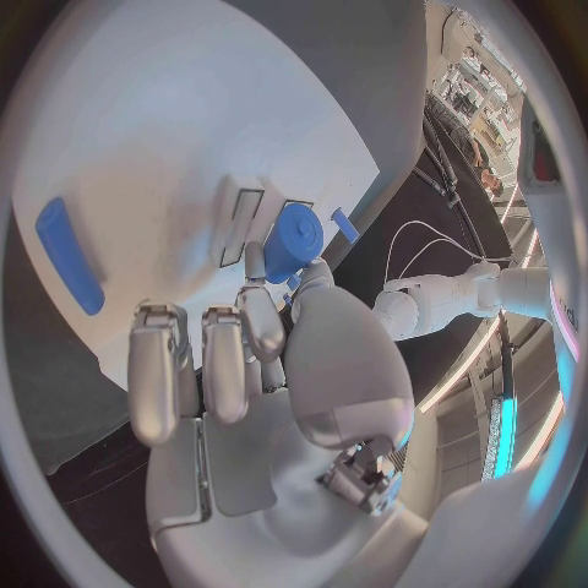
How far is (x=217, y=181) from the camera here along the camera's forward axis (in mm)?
78

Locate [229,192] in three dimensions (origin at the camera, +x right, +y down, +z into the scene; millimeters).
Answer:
(-33, -46, 84)

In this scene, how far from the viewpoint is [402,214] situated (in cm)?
53.4

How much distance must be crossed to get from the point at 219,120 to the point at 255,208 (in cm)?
4.8

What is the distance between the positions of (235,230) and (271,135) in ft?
0.17

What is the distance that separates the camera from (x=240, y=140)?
0.07 metres

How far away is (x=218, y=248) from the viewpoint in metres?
0.11

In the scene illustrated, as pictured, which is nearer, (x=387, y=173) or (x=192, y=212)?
(x=192, y=212)

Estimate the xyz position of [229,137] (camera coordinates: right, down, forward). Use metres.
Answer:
(-0.029, -0.061, 0.065)

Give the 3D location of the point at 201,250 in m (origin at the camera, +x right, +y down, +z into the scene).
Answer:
(-0.060, -0.024, 0.105)

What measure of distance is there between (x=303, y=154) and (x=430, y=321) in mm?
359

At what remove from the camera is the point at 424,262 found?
523 millimetres

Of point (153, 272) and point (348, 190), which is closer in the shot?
point (153, 272)

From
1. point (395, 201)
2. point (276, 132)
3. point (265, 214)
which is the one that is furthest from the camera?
point (395, 201)

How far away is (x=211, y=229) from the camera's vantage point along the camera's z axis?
9.9cm

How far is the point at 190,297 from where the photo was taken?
12.9 centimetres

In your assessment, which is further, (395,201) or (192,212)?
(395,201)

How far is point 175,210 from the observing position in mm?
71

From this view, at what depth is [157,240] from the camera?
0.239 ft

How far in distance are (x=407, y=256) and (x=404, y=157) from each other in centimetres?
36.7

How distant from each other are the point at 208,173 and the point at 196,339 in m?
0.17

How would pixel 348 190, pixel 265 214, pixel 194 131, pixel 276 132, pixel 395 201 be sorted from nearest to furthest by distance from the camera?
pixel 194 131 → pixel 276 132 → pixel 265 214 → pixel 348 190 → pixel 395 201

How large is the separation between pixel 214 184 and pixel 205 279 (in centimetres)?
7.1
